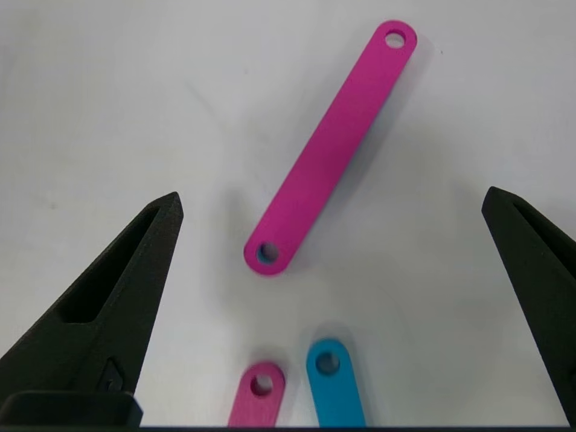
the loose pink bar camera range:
17.0 cm
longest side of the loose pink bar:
13.1 cm
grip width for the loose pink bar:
2.0 cm
